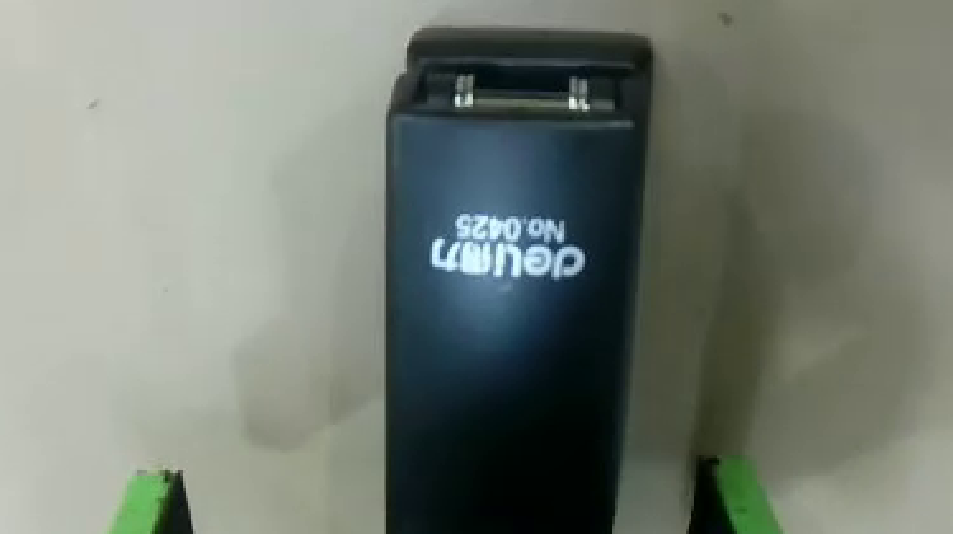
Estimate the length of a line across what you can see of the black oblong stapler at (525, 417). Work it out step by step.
Real size ≈ 2.9 cm
Opposite edges: (388, 408), (622, 424)
Apparent size = √((622 - 388)² + (424 - 408)²) = 235 px
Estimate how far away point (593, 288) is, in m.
0.103
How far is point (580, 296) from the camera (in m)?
0.103
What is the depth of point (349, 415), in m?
0.155
